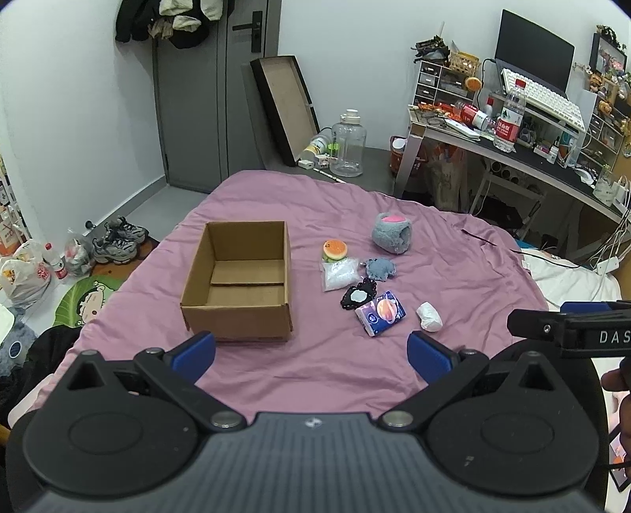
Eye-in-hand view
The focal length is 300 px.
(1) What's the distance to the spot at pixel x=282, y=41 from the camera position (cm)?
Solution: 99.7 centimetres
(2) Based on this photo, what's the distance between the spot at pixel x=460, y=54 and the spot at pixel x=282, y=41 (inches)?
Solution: 28.8 inches
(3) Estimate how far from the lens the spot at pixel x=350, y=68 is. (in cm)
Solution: 100.8 centimetres
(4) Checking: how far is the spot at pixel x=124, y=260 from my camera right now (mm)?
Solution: 1132 millimetres
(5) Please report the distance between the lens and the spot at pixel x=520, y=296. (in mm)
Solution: 532 millimetres
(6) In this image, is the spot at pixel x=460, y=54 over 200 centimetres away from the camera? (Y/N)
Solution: N
